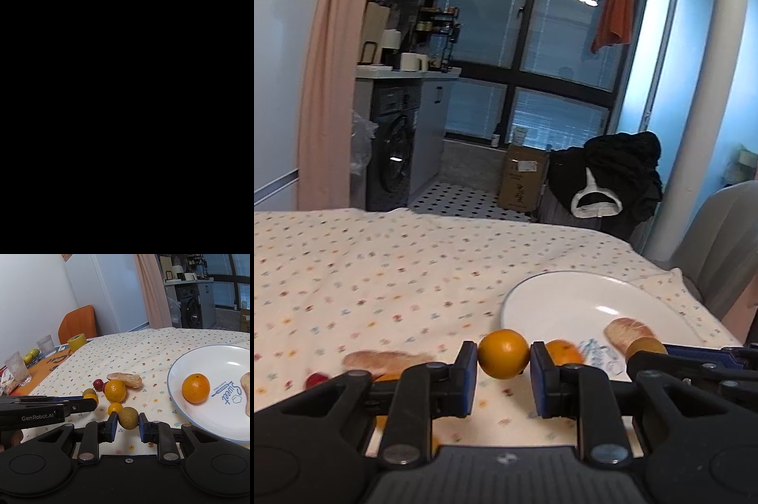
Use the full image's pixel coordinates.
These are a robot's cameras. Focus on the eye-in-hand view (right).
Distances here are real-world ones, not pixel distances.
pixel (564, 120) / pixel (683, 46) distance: 137 cm
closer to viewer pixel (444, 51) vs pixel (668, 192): pixel (668, 192)
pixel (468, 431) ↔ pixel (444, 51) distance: 279 cm
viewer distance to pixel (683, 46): 138 cm
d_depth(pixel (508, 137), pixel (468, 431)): 251 cm
